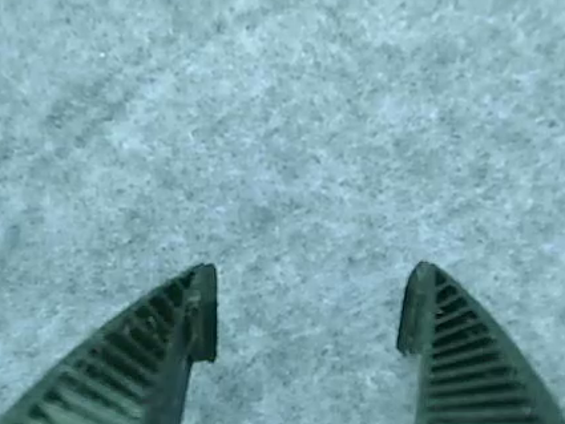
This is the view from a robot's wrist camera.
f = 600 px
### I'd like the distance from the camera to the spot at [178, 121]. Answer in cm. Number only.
13.9

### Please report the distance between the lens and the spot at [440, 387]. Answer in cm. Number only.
9.5

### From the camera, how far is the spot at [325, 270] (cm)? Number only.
13.6

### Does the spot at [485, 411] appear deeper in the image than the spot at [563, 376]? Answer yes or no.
No

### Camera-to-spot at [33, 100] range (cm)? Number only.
14.3

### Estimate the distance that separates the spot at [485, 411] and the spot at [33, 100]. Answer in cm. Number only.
11.8

